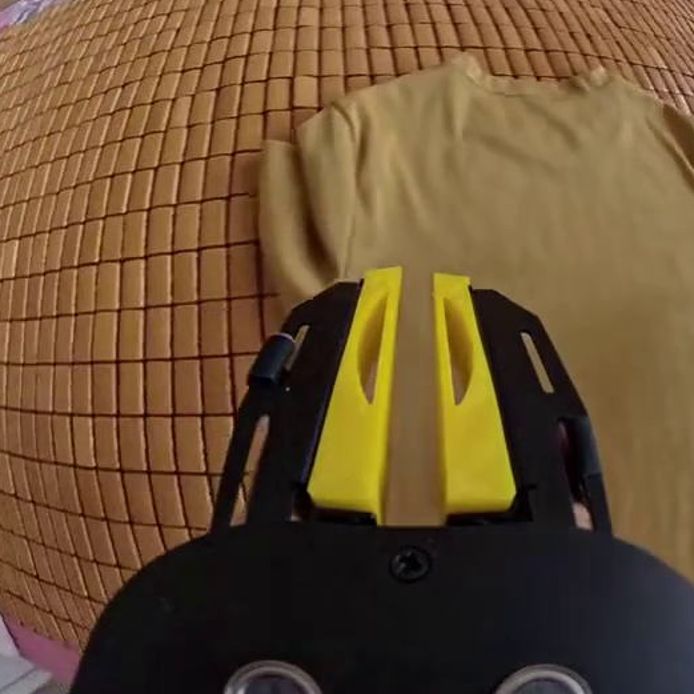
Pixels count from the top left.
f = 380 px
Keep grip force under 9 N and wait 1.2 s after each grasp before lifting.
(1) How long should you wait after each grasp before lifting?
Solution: You should wait 1.2 s after each grasp.
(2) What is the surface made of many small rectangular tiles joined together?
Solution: A tiled mat
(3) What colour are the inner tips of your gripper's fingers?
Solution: Bright yellow
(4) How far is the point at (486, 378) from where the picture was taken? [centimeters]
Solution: That's 8.2 cm.
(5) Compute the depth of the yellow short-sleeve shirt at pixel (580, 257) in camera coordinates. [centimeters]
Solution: Somewhere near 26.0 cm.
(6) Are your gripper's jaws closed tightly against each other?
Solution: No, they're apart.
